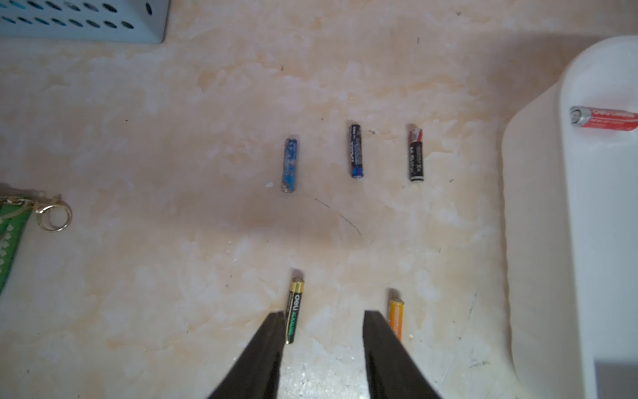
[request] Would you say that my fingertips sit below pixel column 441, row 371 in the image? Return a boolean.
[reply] false
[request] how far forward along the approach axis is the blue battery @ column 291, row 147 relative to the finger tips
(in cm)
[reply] 12.4 cm
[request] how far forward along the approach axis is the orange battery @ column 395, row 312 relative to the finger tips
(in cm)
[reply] 5.3 cm
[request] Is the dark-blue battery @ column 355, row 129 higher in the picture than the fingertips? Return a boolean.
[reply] true
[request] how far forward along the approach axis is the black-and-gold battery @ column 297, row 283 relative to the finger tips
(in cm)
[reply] 6.7 cm
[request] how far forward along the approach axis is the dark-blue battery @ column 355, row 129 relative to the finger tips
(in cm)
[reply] 13.3 cm
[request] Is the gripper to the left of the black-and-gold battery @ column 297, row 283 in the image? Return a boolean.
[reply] false
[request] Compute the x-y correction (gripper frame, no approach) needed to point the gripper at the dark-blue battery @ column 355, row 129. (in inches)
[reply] right 1.1 in, up 2.0 in
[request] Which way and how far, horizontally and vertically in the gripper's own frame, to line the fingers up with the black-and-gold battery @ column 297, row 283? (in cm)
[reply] left 1.9 cm, down 4.9 cm
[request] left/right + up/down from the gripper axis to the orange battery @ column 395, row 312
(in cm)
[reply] right 5.6 cm, down 6.2 cm
